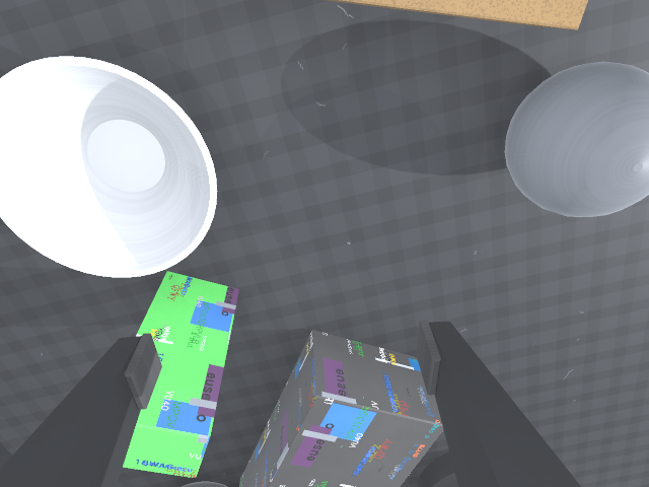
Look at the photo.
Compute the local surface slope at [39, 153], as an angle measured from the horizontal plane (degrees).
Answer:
49
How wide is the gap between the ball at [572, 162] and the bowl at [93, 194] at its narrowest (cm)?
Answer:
13.2
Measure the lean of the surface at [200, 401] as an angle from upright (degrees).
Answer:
0
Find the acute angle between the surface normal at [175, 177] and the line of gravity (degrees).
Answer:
48
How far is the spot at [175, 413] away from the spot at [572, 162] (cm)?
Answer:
18.7
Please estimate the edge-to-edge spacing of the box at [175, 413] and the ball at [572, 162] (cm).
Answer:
15.9
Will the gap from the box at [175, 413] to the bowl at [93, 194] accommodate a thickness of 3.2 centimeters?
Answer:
no
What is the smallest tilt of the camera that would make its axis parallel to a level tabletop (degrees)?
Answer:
61
